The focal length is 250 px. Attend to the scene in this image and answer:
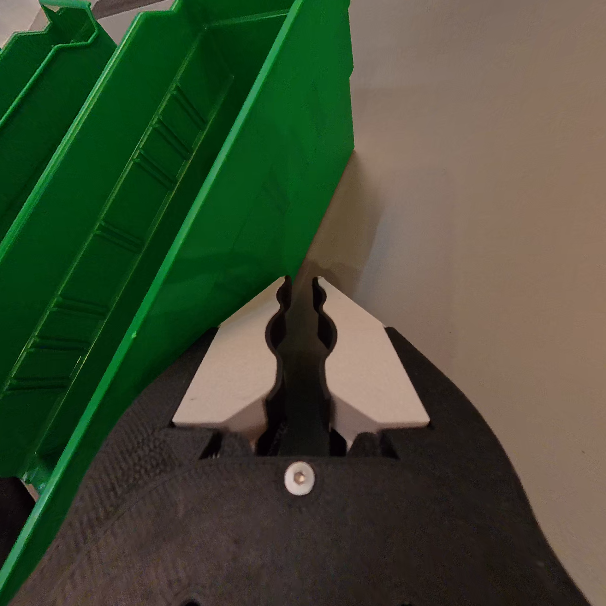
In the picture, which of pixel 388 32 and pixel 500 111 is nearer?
pixel 500 111

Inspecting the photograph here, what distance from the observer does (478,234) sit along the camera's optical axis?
0.475 feet

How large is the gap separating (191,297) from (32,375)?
12.1cm

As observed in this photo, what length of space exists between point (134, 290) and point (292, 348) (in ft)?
0.358

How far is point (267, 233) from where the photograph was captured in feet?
0.399

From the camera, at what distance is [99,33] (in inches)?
6.76

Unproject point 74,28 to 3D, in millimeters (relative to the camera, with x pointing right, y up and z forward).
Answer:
(-180, 216, 200)

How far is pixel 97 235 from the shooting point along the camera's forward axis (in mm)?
141

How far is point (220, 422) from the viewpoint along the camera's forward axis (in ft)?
0.207

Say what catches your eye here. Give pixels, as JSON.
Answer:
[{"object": "tilted-looking bin", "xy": [196, 196]}]

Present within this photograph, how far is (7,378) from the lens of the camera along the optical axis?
0.129 m

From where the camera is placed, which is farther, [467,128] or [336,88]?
[467,128]

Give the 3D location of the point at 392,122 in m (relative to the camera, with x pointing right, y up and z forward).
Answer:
(0.064, 0.130, 0.183)

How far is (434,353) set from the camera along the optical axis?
0.138 m

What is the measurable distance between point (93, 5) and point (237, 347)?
0.761 meters

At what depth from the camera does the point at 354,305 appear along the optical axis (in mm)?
107

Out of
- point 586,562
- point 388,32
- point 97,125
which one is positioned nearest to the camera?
point 586,562

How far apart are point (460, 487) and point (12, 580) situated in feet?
0.392
